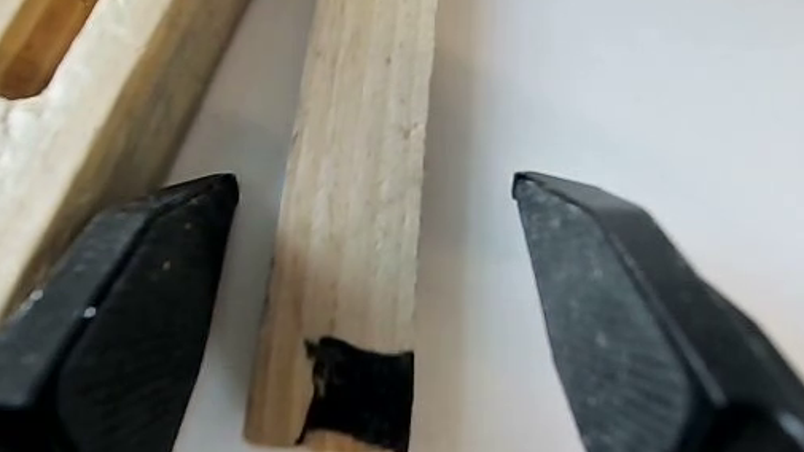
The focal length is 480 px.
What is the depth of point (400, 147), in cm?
9.3
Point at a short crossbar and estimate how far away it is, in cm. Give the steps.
Location: (370, 67)
Opposite edges: (294, 123), (426, 136)
Size in pixels = √((426 - 294)² + (136 - 123)²) = 133 px
Physical size ≈ 2.6 cm
Distance from the camera = focal length · physical size / size in pixels = 480 · 2.6 / 133 = 9.4 cm
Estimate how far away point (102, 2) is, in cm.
8.3
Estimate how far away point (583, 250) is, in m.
0.072
